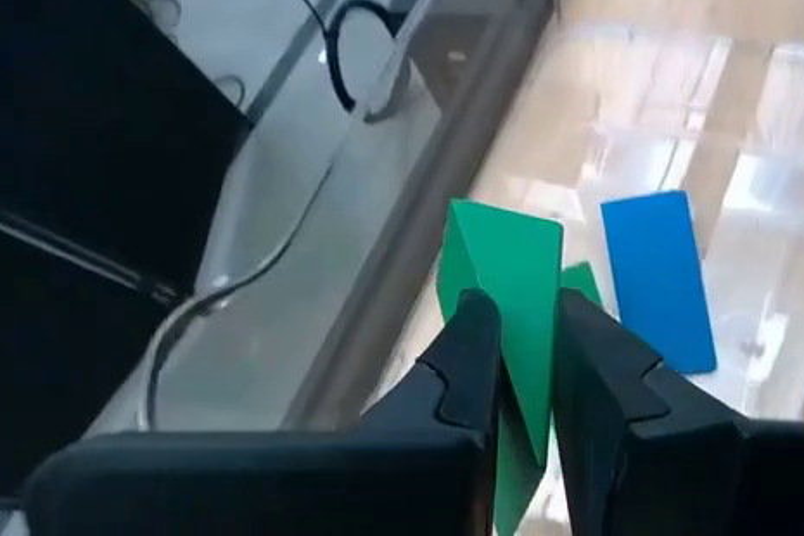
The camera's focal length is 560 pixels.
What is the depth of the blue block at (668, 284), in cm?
18.7
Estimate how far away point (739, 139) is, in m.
0.232
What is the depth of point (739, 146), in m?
0.231
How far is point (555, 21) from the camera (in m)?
0.289
